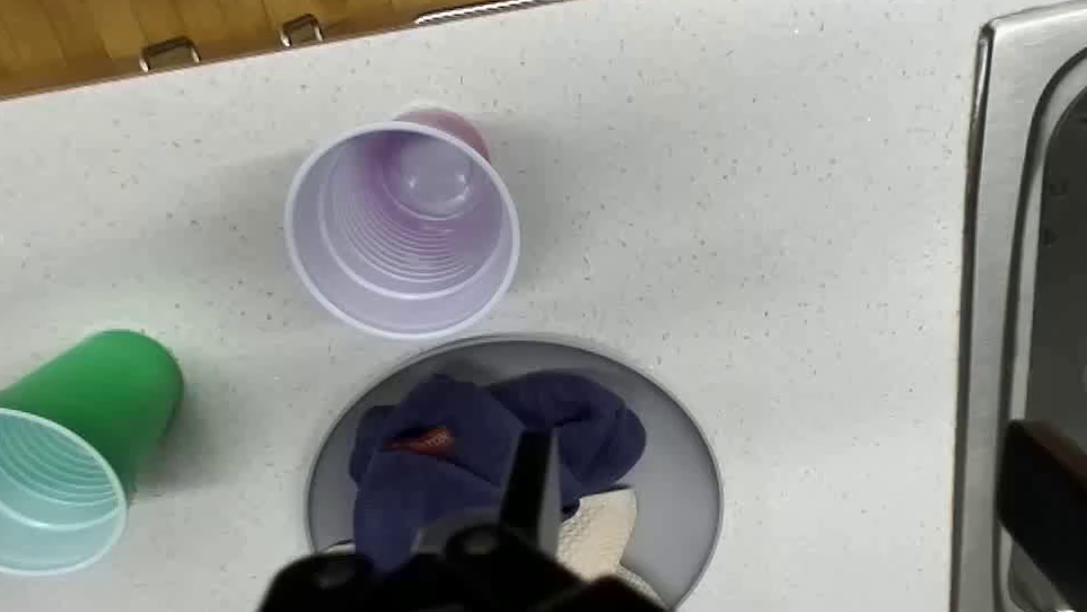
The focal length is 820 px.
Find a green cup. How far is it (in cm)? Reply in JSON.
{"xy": [17, 468], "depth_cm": 41.6}
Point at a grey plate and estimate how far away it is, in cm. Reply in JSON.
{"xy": [675, 482], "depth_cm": 53.7}
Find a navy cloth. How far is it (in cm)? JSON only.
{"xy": [434, 448], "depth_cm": 44.3}
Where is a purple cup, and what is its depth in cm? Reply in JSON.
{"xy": [404, 236], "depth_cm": 42.3}
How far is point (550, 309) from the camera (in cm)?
48.2
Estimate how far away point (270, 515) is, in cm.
52.7
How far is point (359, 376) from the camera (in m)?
0.488
